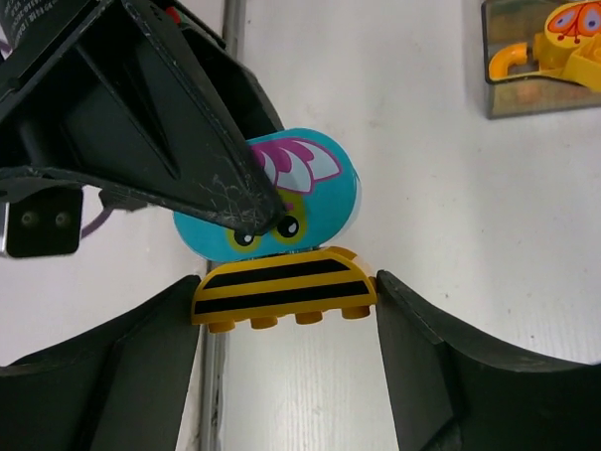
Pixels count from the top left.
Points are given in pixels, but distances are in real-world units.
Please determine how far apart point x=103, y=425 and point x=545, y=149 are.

About 37.4 centimeters, straight-line.

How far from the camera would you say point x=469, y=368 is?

Roughly 6.4 centimeters from the viewpoint.

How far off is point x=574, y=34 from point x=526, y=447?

Best guess: 35.6 centimeters.

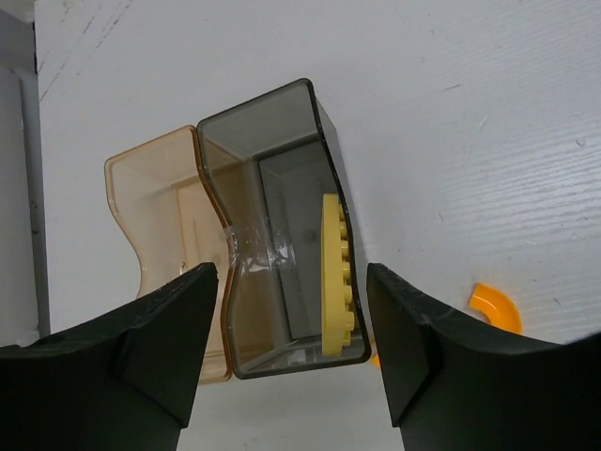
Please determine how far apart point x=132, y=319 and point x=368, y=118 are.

About 22.0 centimeters, straight-line.

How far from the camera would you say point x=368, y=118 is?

Roughly 26.2 centimeters from the viewpoint.

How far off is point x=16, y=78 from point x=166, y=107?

Best guess: 34.7 centimeters.

